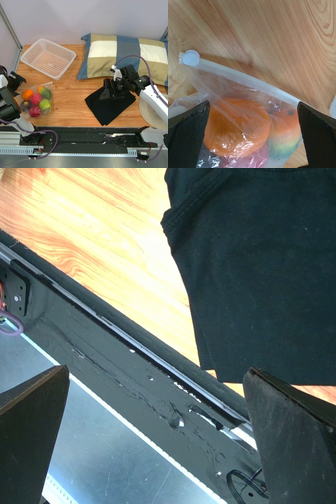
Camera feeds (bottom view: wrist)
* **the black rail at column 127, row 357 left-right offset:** 4 cm left.
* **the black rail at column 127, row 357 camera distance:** 41 cm.
